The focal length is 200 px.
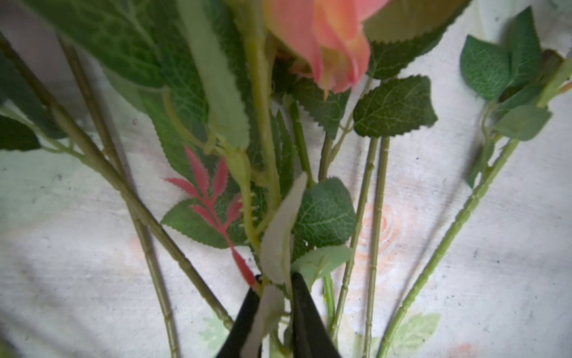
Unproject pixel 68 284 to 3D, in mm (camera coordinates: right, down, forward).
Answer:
(-107, 53, 101)

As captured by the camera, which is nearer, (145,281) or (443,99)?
(145,281)

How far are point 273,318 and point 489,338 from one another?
0.231 metres

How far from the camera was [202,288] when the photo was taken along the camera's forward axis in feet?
0.375

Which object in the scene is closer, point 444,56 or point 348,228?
point 348,228

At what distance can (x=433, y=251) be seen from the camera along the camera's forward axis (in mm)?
151

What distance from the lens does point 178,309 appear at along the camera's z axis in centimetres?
11.4

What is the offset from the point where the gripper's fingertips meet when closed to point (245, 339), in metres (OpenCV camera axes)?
(-0.010, -0.004, -0.035)

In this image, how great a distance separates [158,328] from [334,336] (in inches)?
4.29

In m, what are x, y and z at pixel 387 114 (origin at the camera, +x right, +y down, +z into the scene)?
(0.050, -0.025, 0.092)

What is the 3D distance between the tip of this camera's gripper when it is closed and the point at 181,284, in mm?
58

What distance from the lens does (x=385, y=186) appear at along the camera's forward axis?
135 mm

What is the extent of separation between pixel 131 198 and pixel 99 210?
0.70 inches

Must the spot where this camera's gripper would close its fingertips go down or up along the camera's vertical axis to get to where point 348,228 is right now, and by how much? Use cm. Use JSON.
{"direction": "up", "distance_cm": 2.9}

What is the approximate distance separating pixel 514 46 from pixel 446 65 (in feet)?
0.140

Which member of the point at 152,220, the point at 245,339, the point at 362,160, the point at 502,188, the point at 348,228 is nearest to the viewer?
the point at 245,339

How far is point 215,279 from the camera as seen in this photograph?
11.6 cm

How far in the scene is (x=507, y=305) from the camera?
0.581 feet

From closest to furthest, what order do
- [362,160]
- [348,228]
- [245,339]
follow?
[245,339]
[348,228]
[362,160]

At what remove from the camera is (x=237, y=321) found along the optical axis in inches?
2.66

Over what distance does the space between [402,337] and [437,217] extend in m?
0.093

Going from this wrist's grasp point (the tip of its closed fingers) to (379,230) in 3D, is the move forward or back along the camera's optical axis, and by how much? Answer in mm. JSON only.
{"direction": "forward", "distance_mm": 43}

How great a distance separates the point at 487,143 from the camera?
13.9 centimetres

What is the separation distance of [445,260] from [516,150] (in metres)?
0.098

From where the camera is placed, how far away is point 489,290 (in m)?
0.170

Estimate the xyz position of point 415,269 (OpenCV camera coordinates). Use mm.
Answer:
(101, 67, 149)

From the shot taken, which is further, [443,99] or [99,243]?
[443,99]
